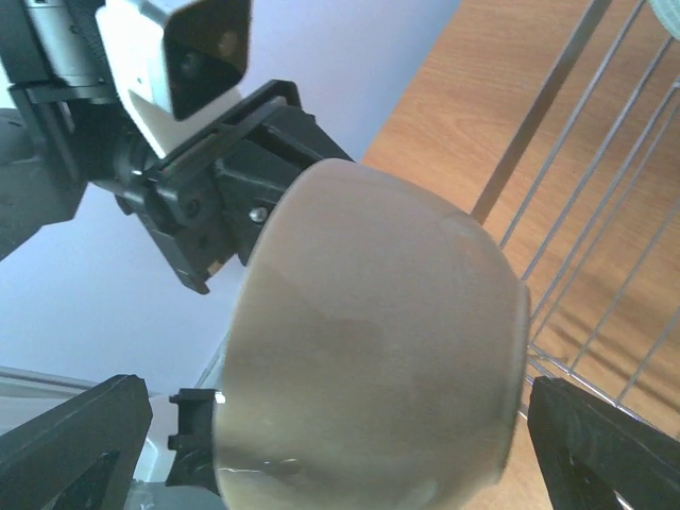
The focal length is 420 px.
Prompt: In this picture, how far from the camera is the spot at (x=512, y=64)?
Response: I'd say 425 millimetres.

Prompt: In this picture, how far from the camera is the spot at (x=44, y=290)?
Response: I'd say 621 millimetres.

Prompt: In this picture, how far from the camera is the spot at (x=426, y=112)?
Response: I'd say 517 millimetres.

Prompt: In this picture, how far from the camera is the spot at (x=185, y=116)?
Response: I'd say 151 millimetres.

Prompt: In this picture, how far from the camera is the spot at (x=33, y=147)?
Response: I'd say 211 millimetres.

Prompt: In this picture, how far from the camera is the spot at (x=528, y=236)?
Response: I'd say 341 millimetres.

